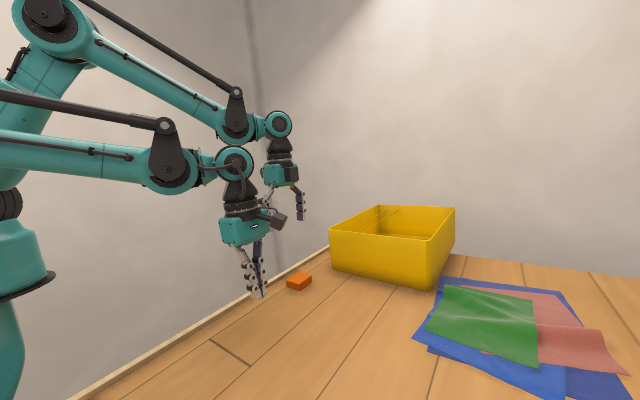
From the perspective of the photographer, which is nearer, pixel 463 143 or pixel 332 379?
pixel 332 379

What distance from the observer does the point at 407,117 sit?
4.266 feet

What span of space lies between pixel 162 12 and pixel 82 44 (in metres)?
1.298

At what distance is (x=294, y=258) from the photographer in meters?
2.017

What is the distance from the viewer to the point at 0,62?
0.920 metres

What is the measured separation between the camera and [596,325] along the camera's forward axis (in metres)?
0.430

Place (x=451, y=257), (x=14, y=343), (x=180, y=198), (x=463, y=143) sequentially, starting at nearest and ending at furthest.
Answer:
(x=14, y=343) → (x=451, y=257) → (x=463, y=143) → (x=180, y=198)

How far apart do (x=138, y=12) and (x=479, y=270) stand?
1.915m

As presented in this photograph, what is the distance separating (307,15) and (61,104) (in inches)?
64.98

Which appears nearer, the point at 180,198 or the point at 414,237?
the point at 414,237

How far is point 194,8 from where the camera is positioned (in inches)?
58.98

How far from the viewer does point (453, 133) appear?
1.190 metres

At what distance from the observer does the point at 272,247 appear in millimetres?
2064

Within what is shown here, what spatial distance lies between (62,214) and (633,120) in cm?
228.1

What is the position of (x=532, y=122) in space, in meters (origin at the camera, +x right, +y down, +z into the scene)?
(0.893, -0.326, 1.016)

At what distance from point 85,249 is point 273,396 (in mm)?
1279

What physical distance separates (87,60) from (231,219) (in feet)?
1.323

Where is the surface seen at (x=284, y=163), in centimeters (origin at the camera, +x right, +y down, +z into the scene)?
(-8.7, -8.9, 59.0)

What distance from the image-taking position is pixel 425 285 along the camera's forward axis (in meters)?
0.574

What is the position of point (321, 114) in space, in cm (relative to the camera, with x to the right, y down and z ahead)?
(1.0, -56.9, 161.0)

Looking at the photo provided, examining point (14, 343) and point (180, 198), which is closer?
point (14, 343)

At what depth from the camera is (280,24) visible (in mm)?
1671

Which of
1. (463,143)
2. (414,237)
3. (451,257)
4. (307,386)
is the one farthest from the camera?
(463,143)
